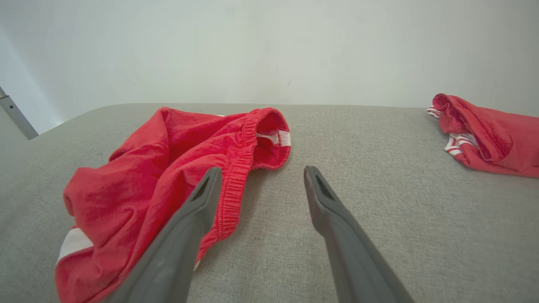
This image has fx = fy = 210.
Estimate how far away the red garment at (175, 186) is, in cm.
18.1
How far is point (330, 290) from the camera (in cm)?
14.5
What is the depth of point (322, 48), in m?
0.520
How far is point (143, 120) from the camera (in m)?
0.402
